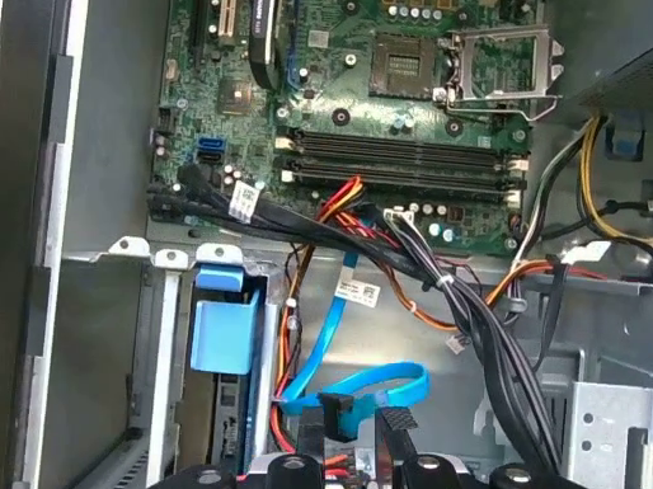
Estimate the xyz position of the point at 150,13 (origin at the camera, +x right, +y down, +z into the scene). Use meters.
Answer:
(-0.106, -0.139, 0.298)

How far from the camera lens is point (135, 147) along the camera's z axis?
293mm

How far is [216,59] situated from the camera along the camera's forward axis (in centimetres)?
32.8

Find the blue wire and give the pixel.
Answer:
(372,371)

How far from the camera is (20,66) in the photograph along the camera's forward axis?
0.563ft

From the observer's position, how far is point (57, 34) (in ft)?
0.579

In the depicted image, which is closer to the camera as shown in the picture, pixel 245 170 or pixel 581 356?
pixel 581 356

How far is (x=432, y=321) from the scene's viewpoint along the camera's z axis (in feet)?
1.072

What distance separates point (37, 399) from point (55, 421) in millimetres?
60

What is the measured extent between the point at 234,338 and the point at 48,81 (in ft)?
0.371

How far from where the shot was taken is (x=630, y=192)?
34.5 centimetres

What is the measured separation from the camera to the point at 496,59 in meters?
0.333

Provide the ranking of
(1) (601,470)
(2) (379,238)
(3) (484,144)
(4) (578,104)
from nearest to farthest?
(1) (601,470), (2) (379,238), (4) (578,104), (3) (484,144)

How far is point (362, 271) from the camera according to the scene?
0.302 metres

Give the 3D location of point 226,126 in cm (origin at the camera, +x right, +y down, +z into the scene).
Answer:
(-6.6, -7.8, 33.1)

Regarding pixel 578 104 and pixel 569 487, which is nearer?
pixel 569 487

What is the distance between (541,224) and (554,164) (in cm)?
4.0

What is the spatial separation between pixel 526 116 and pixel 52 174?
267 millimetres
